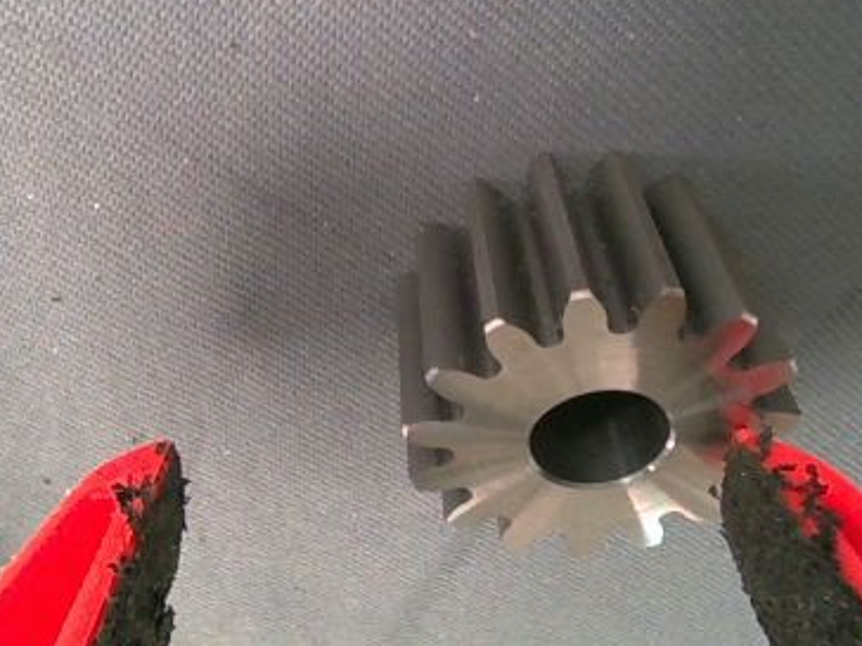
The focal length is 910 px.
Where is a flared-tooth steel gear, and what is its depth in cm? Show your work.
Pixel: (586, 353)
Endpoints: (400, 371), (772, 334)
Span in pixels = sqrt((772 - 400)**2 + (371 - 334)**2) = 374 px
Real span ~ 3.9 cm
Depth = focal length * real span / span in pixels = 910 * 3.9 / 374 = 9.5 cm
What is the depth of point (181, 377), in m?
0.12
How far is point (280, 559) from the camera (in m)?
0.15
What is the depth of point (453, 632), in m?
0.16
